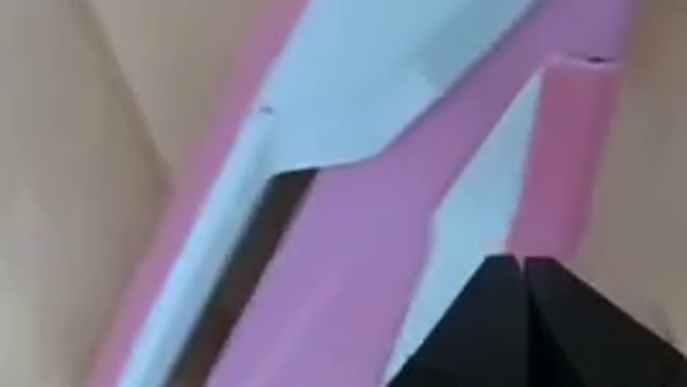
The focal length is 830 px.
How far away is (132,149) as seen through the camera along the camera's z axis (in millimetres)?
188

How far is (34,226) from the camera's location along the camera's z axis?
20.1 centimetres

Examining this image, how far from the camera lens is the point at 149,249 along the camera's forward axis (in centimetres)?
19.7

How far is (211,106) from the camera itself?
17.9 centimetres

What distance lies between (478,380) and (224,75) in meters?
0.118

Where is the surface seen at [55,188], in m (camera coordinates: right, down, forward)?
(-0.064, -0.001, 0.196)

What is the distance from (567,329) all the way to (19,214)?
153mm

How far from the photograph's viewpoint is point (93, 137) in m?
0.189

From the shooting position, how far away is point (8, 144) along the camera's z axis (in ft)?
0.634

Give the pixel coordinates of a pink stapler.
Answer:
(390, 73)

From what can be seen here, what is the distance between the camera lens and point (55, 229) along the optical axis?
20.1cm

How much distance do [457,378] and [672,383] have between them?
1.8cm

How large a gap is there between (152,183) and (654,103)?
0.360 feet

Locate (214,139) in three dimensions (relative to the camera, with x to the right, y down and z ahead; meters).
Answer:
(-0.027, -0.011, 0.179)

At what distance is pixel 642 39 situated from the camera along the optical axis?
156mm
